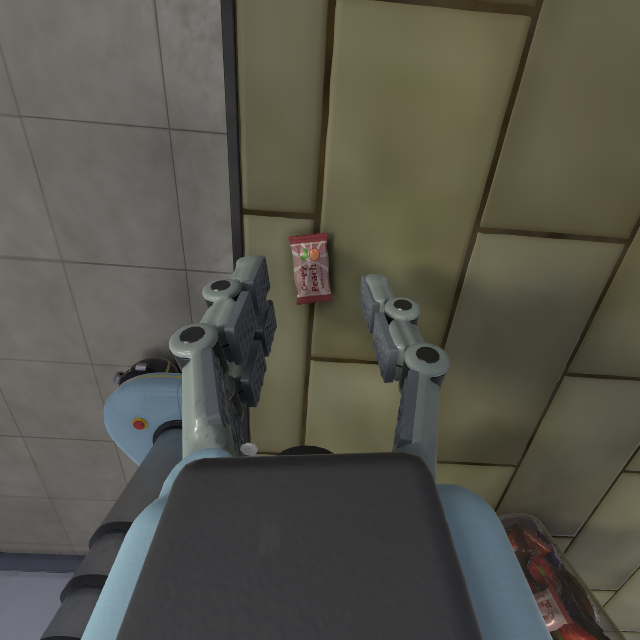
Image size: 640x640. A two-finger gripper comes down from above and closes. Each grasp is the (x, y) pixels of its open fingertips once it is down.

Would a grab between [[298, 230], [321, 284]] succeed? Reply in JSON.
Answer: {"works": false, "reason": "finger_hits_object"}

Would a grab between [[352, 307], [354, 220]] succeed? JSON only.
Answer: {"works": false, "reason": "misses"}

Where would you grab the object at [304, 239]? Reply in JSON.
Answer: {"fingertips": [[277, 271], [346, 265]]}

